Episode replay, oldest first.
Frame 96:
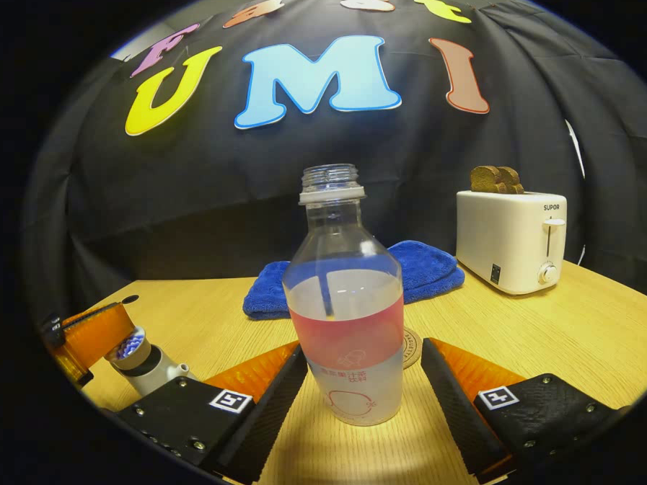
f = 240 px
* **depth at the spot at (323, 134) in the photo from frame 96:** 41.4 cm.
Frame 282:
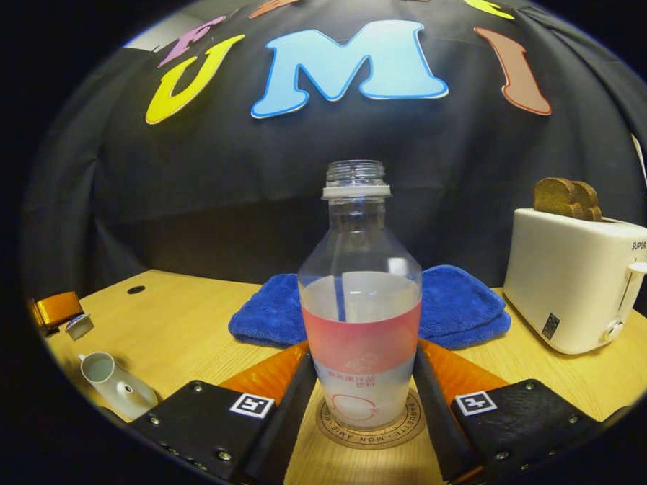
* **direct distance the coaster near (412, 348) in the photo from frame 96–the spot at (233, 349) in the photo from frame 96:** 21.3 cm.
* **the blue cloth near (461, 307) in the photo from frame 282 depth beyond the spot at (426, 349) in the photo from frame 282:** 11.8 cm.
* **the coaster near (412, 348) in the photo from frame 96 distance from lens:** 20.5 cm.
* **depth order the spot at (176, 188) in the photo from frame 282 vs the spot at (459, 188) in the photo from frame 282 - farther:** The spot at (176, 188) in the photo from frame 282.
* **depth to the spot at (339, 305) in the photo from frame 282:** 8.2 cm.
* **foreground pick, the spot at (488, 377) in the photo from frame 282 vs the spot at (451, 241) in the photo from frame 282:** The spot at (488, 377) in the photo from frame 282.
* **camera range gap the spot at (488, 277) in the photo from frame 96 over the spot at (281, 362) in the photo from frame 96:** 17.4 cm.
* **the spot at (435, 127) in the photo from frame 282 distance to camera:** 29.2 cm.
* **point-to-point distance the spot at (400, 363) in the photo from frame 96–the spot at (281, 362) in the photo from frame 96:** 6.9 cm.
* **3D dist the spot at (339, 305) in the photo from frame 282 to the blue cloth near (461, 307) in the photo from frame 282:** 22.0 cm.
